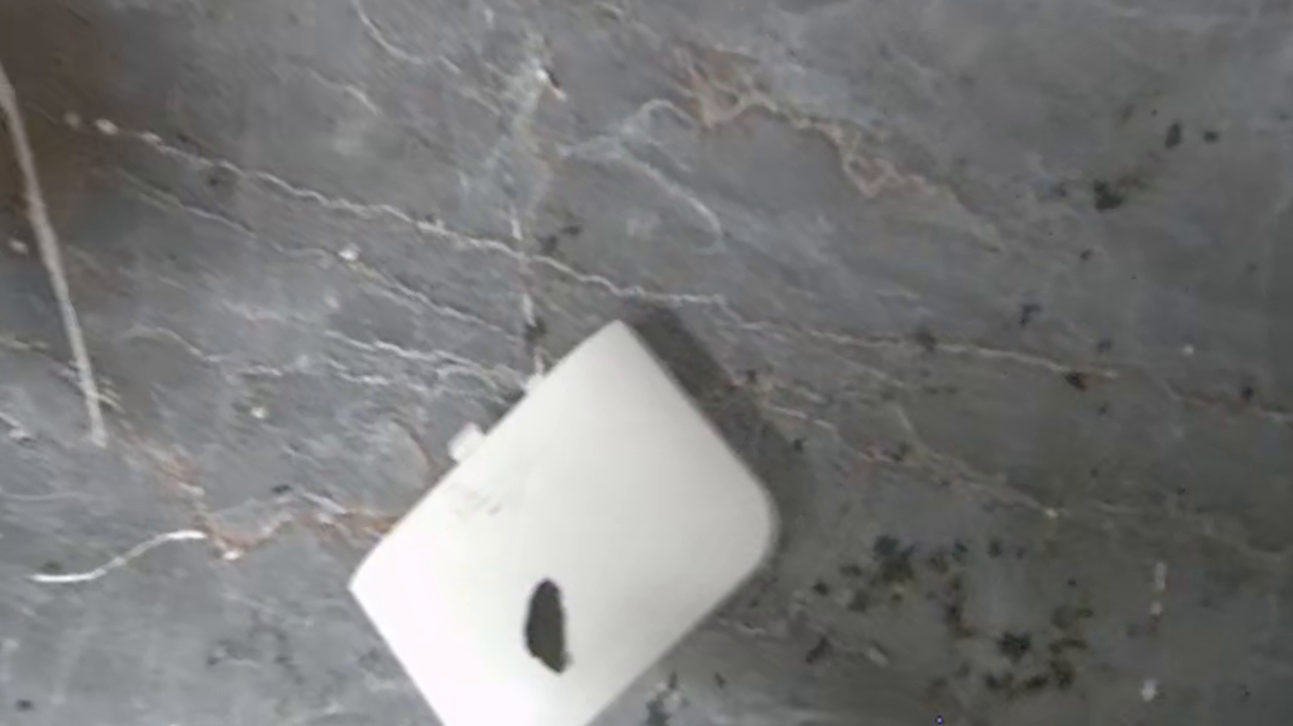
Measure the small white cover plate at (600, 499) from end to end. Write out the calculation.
True size ≈ 5.2 cm
Endpoints: (416, 686), (707, 424)
Apparent size = √((707 − 416)² + (686 − 424)²) = 392 px
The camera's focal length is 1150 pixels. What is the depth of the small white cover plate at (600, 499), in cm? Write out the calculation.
Distance from the camera = focal length × true size / apparent size = 1150 × 5.2 / 392 = 15.3 cm
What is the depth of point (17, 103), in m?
0.20
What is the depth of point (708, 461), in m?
0.15
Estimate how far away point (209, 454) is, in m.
0.19
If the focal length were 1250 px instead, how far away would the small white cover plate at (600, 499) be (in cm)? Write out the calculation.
Distance from the camera = focal length × true size / apparent size = 1250 × 5.2 / 392 = 16.6 cm
